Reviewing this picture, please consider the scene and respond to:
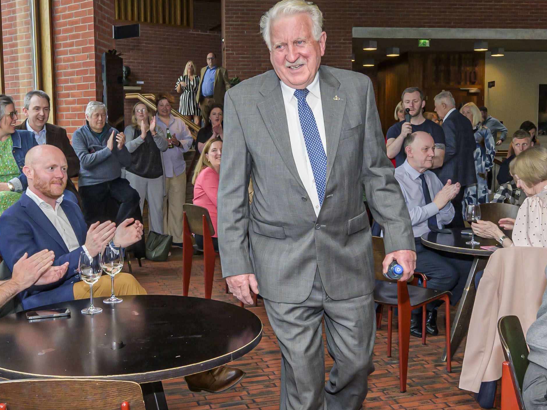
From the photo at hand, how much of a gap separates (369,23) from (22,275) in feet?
41.9

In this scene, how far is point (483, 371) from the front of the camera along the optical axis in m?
3.98

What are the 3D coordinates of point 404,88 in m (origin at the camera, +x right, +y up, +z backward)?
(2.99, 2.64, -18.02)

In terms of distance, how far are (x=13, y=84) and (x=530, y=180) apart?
6645 millimetres

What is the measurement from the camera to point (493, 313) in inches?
149

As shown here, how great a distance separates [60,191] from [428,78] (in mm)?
15658

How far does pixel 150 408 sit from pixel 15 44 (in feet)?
24.0

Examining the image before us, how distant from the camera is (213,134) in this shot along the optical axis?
9.89 metres

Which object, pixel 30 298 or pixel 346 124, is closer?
pixel 346 124

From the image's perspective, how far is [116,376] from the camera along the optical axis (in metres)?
2.13

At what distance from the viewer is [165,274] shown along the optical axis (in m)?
8.02

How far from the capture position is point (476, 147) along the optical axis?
28.4 ft

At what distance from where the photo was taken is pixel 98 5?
8.76 metres

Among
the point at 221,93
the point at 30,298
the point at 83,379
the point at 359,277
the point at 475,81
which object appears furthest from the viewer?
the point at 475,81

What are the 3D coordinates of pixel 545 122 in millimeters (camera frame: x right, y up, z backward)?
(6645, 2000, -19175)

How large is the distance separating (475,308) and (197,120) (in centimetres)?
768

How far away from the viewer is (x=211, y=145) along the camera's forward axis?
6728 millimetres

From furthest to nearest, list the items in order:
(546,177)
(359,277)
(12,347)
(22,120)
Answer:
(22,120) > (546,177) > (359,277) > (12,347)

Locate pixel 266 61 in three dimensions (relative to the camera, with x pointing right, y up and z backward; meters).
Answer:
(-0.13, 2.55, -14.05)

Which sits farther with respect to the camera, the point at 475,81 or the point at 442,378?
the point at 475,81

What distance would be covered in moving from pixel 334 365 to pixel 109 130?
16.8 feet

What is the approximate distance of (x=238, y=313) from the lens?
9.35 ft
